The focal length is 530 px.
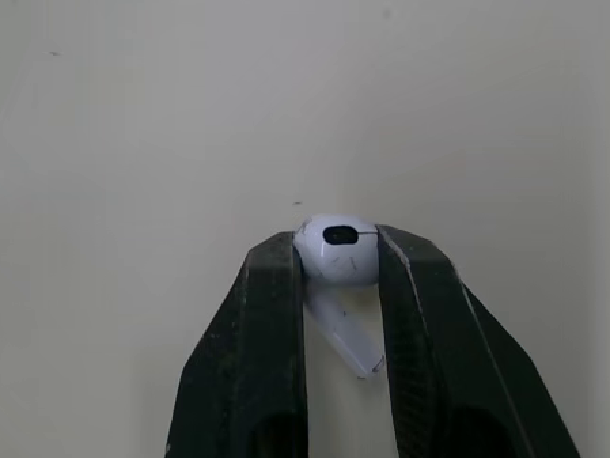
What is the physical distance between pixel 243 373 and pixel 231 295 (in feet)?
0.057

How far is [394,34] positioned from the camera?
0.353 feet

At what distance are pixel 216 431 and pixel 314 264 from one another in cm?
3.7

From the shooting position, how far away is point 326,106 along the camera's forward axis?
0.357ft

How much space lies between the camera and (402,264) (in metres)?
0.081

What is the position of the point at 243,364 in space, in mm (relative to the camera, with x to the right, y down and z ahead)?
(-8, 17, 66)

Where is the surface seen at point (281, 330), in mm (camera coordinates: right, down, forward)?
(-3, 13, 70)

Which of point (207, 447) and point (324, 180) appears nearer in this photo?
point (207, 447)

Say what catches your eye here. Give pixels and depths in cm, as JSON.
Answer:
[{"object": "white earbud", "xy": [337, 252], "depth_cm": 9.3}]

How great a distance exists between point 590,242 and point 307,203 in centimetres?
5.7

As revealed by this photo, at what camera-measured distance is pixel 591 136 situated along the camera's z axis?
107 mm

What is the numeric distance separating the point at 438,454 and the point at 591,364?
0.184ft

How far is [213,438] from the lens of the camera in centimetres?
6.1

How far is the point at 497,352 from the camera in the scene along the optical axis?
69mm

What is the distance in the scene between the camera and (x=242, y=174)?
0.361 ft

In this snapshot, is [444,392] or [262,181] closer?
[444,392]

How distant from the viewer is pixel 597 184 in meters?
0.107
